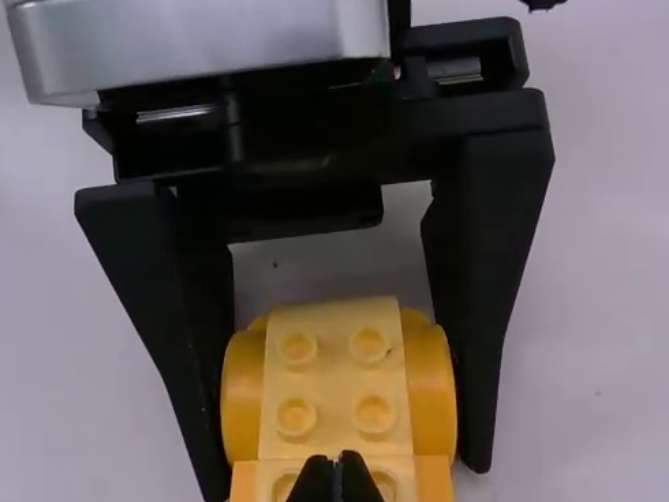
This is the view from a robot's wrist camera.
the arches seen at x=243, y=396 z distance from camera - 11.4 cm
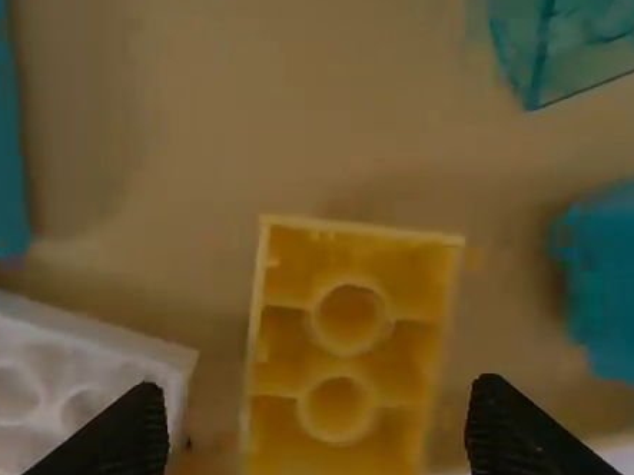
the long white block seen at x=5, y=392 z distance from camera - 11.1 cm
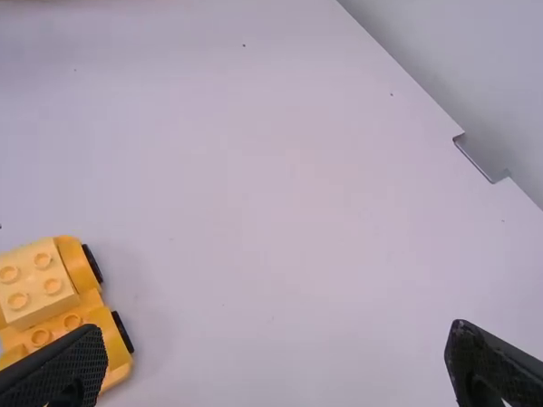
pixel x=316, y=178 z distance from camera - 31.3 cm
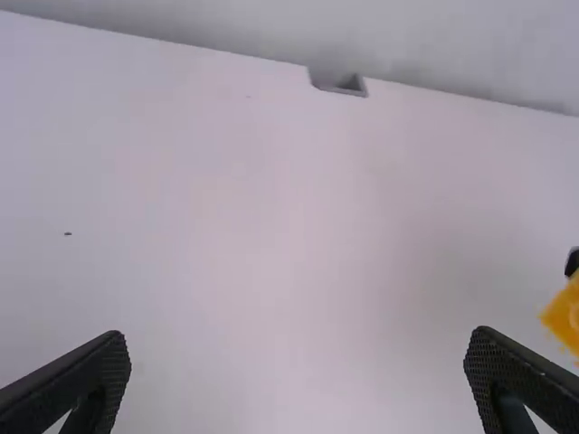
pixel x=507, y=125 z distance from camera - 45.9 cm
